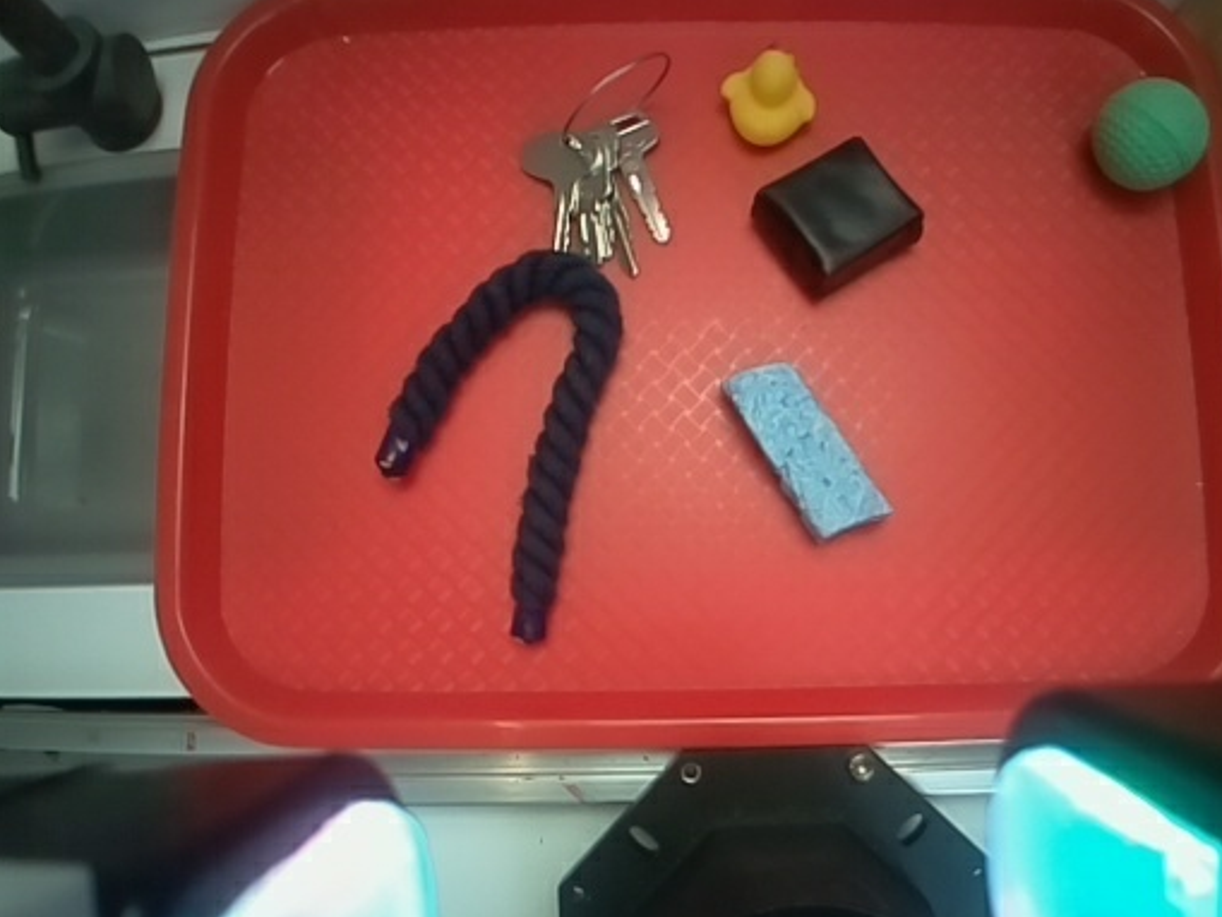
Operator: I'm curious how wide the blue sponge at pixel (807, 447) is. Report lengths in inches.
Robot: 1 in
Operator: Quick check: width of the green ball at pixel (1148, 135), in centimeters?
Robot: 4 cm
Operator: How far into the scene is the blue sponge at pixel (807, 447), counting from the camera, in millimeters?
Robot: 276 mm
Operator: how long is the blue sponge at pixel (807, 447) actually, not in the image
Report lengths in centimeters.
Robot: 7 cm
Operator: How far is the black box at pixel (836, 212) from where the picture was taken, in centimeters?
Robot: 28 cm
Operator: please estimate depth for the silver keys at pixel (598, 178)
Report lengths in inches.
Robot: 12 in
